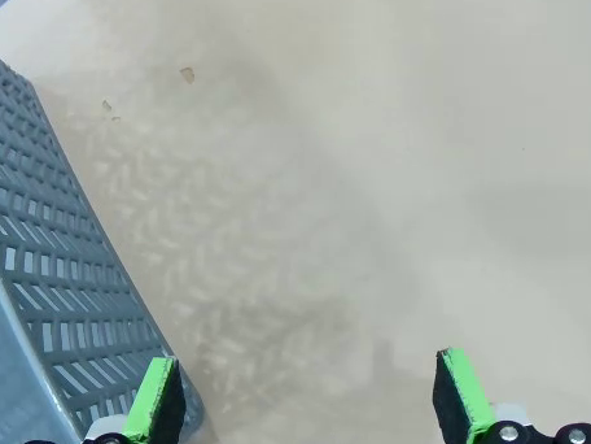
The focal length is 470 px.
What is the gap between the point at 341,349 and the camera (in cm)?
24.4

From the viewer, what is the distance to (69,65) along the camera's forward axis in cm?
29.8

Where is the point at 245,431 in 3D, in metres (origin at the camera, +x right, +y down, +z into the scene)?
(-0.028, 0.117, 0.244)

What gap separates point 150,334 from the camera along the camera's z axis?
0.800 ft

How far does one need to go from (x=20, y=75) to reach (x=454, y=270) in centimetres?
31.4

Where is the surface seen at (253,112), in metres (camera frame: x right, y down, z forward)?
(-0.025, -0.065, 0.271)

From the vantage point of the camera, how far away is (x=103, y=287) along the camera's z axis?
0.736 feet

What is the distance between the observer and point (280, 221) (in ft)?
0.850

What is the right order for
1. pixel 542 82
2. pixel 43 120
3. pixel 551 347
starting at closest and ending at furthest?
pixel 551 347
pixel 542 82
pixel 43 120

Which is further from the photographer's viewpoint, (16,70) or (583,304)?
(16,70)

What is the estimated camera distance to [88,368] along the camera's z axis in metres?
0.162

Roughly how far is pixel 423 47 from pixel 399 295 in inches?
5.79

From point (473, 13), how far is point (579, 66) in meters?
0.077

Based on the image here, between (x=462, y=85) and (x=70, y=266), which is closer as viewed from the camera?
(x=70, y=266)

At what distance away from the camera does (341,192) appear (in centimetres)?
25.7

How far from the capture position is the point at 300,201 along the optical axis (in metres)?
0.259

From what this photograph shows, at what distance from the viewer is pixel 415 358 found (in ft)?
0.781

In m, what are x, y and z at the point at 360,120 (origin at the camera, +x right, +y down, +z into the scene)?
(0.037, -0.058, 0.262)

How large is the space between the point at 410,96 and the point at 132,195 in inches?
6.90

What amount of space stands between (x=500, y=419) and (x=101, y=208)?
0.833 ft

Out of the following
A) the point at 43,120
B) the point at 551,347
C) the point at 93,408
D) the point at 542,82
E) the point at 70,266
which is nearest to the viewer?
the point at 93,408

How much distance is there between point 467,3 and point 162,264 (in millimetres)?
249

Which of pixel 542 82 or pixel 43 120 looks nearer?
pixel 542 82
